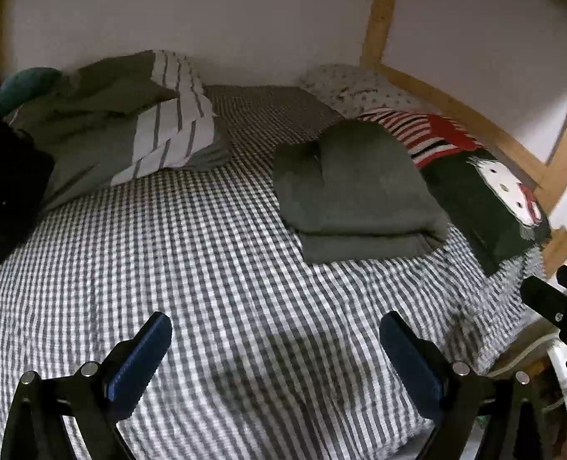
Q: Tell me the depth offset from the point at (119, 145) to the point at (299, 38). (in inches)
A: 21.5 inches
Q: Tell me the depth offset from the point at (251, 457) to the point at (437, 257). (in inches)
A: 8.3 inches
Q: Tell me the depth offset from the point at (232, 324) to the point at (364, 254). (in inches)
A: 3.8 inches
Q: Quick one: depth of the point at (292, 233) (inches)?
A: 15.1 inches
Q: how far apart the point at (364, 254) and the point at (251, 457)
(in inches)
A: 12.1 inches
